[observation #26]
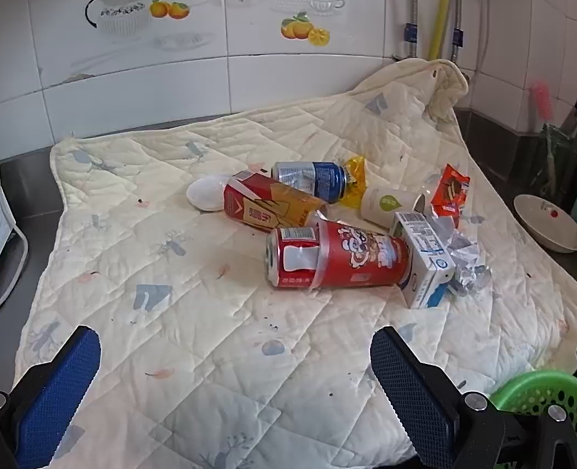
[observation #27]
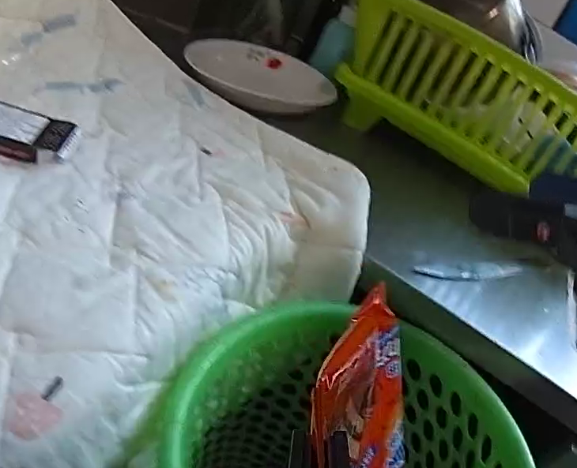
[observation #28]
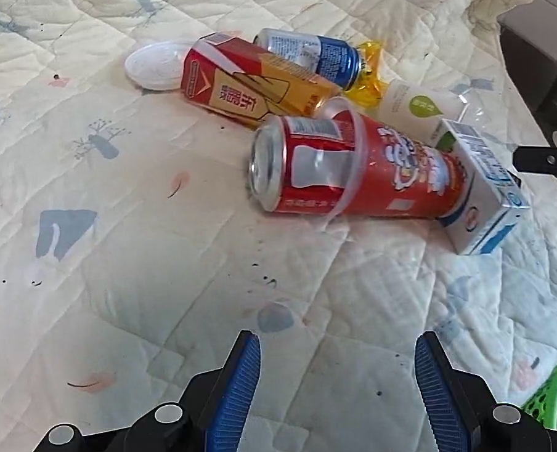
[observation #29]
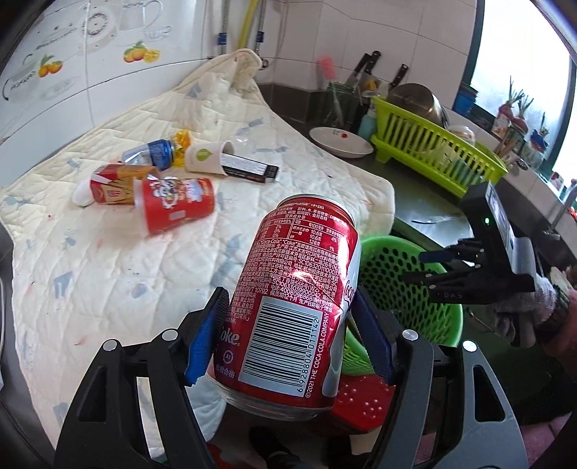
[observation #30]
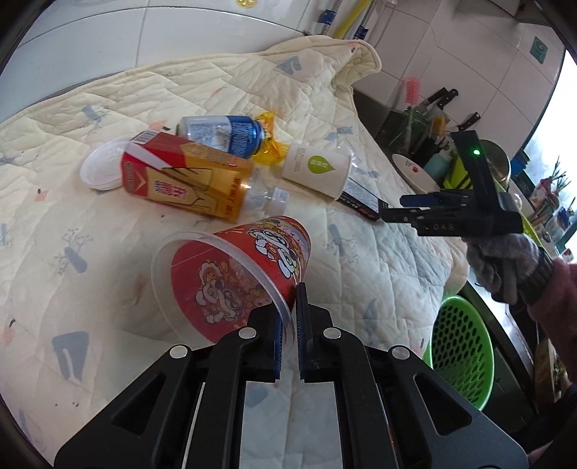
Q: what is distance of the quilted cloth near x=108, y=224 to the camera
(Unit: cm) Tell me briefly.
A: That's 17.4 centimetres.
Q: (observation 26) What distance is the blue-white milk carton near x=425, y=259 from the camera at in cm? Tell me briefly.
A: 34.7 centimetres from the camera.
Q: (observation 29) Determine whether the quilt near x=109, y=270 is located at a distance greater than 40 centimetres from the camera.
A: no
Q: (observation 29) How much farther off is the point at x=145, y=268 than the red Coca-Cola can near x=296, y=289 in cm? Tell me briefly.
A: Depth difference is 15.8 centimetres.
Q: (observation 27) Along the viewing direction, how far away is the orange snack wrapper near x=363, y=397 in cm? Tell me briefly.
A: I'd estimate 14.3 centimetres.
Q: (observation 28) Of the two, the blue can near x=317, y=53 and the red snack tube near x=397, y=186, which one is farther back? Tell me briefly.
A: The blue can, by depth.
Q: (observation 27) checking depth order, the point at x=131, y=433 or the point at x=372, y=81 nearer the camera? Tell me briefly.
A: The point at x=131, y=433 is nearer the lens.
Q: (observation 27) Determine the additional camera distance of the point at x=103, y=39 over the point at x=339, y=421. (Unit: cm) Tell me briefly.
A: 34.8 centimetres more distance.
